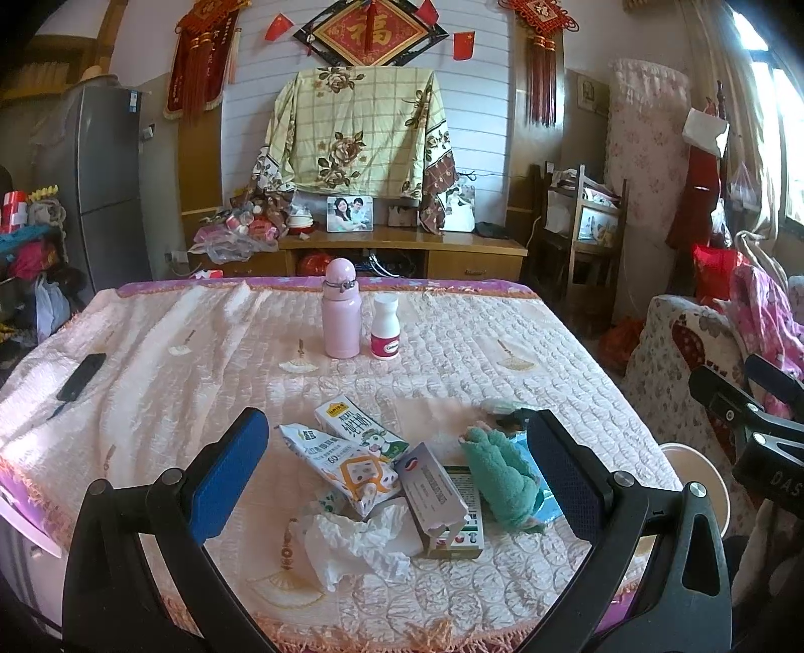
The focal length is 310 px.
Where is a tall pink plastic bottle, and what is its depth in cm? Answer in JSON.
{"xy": [341, 302], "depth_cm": 48.0}
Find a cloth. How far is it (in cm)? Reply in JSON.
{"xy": [367, 130], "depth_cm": 137.6}
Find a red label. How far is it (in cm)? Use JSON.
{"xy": [383, 347], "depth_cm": 51.7}
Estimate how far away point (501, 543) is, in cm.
24.7
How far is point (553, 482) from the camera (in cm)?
8.0
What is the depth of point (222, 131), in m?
1.373
